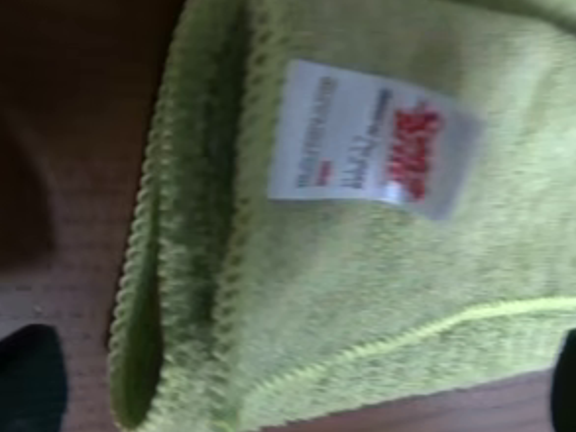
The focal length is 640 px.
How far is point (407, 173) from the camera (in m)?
0.118
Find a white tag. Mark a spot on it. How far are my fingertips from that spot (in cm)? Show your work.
Where the fingertips would meet: pixel (296, 361), depth ≈ 9.5 cm
White tag: pixel (374, 136), depth ≈ 10.9 cm
Forward = object depth - fingertip depth = 10.9 - 9.5 = 1.4 cm
Right of the fingertips ≈ 1.3 cm
Down from the fingertips ≈ -3.3 cm
Total distance = sqrt(forward^2 + right^2 + down^2) = sqrt(1.4^2 + 1.3^2 + (-3.3)^2) = 3.8 cm
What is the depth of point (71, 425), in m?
0.122
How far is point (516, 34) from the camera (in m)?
0.136
